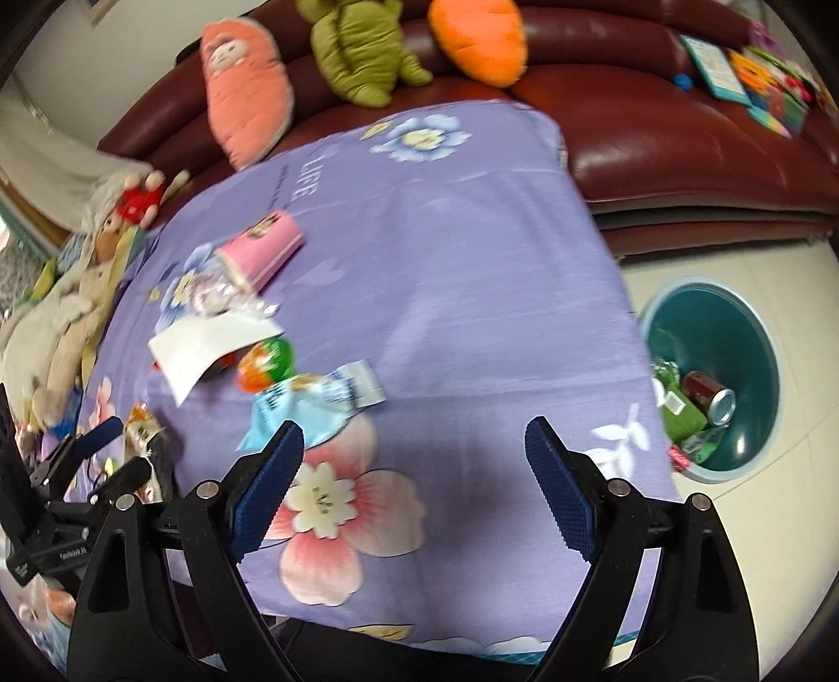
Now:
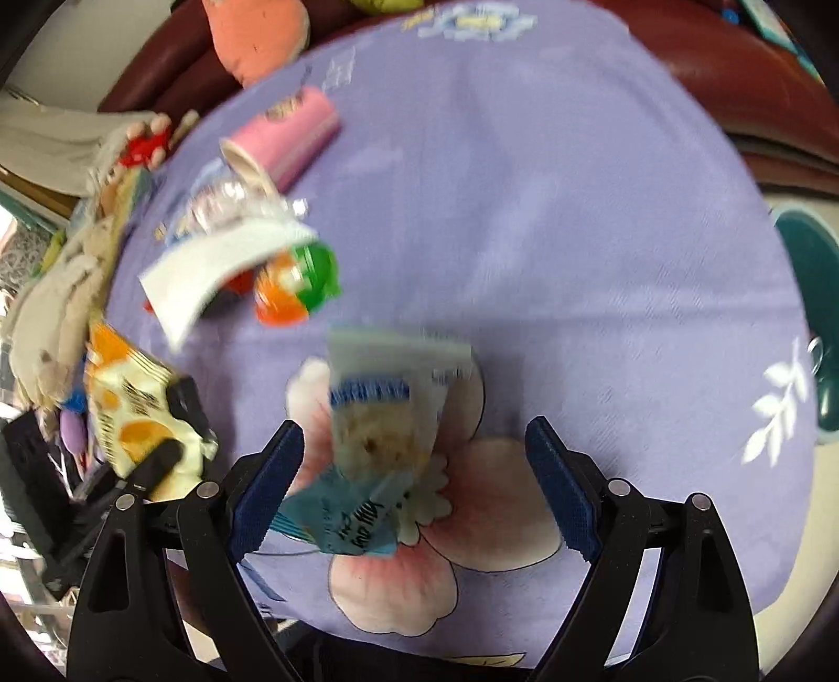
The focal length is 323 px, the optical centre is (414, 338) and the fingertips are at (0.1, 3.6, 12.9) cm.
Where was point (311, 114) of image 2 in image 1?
[282, 236]
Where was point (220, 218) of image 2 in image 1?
[213, 307]
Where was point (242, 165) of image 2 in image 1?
[231, 271]
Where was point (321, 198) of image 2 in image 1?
[286, 301]
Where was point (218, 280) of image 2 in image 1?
[212, 357]
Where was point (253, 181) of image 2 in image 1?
[238, 284]
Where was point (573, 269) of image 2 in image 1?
[445, 363]
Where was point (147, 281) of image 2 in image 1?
[154, 344]
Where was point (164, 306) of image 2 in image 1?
[170, 367]
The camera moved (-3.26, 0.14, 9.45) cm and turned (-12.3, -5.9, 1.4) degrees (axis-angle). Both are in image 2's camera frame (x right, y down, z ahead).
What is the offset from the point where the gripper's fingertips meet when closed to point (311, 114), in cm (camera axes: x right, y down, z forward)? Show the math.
In image 1: (282, 236)
Lens distortion: too large to triangulate
Depth ~ 19.8 cm
Right of the camera ~ -8.0 cm
Down from the camera ~ -17.5 cm
Offset = (right, down, depth) - fingertips = (-8.0, -17.5, 19.8) - (0.1, 3.6, 12.9) = (-8.1, -21.1, 6.9) cm
Would the fingertips close on that exact spot? no
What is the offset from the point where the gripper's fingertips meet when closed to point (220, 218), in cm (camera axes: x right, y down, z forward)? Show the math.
In image 1: (213, 307)
Lens distortion: too large to triangulate
Depth ~ 21.2 cm
Right of the camera ~ -15.6 cm
Down from the camera ~ -9.6 cm
Offset = (right, down, depth) - fingertips = (-15.6, -9.6, 21.2) - (0.1, 3.6, 12.9) = (-15.7, -13.2, 8.3) cm
Would the fingertips close on that exact spot? no
